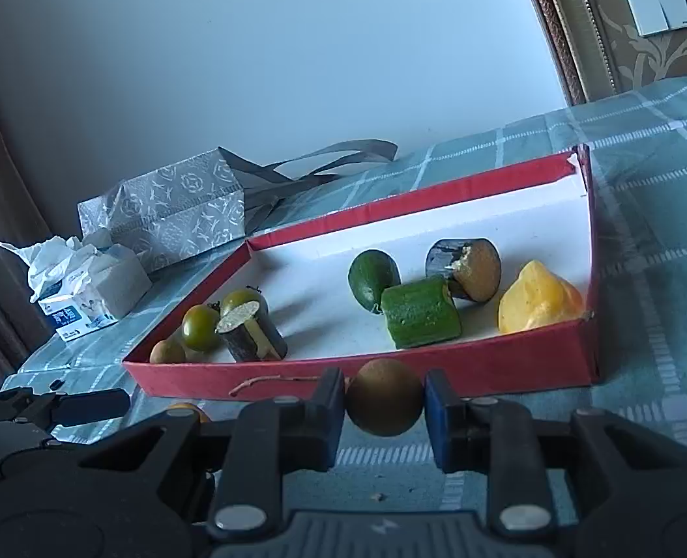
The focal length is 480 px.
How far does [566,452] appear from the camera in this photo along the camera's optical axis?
8.1 cm

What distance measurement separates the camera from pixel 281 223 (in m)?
0.579

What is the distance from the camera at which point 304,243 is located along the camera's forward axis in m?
0.432

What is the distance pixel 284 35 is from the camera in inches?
29.18

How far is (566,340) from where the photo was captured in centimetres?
16.3

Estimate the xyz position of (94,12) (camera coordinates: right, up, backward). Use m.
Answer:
(-0.538, 0.550, -0.811)

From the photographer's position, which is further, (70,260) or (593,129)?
(70,260)

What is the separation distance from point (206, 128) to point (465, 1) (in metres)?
0.523

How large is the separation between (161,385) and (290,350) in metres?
0.095

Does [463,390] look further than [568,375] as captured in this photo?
Yes

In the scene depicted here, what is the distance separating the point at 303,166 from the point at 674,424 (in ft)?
1.907

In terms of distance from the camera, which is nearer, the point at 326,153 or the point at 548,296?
the point at 548,296

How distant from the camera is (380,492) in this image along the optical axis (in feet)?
0.596

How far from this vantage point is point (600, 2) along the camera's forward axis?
50.0 centimetres

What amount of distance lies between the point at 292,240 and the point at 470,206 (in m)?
0.167

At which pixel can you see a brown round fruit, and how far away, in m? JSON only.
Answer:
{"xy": [384, 397], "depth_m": 0.123}

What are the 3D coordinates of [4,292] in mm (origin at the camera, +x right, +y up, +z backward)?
(-793, -39, -931)

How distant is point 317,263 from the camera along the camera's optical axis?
41.7 centimetres
